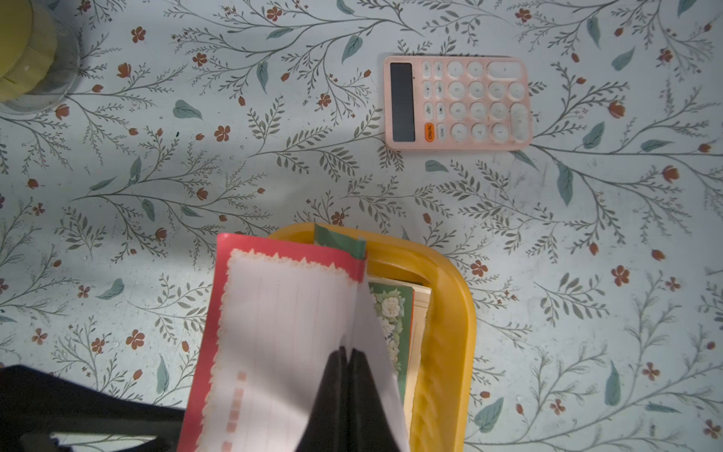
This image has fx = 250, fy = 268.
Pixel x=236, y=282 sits 11.1 cm from the camera.
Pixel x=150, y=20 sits 27.3 cm from the camera.
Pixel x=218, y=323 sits 11.1 cm from the camera.
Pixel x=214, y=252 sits 24.5 cm from the camera.
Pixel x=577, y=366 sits 23.0 cm from the camera.
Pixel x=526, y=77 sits 25.3 cm from the camera.
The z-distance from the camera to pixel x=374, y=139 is 25.5 cm.
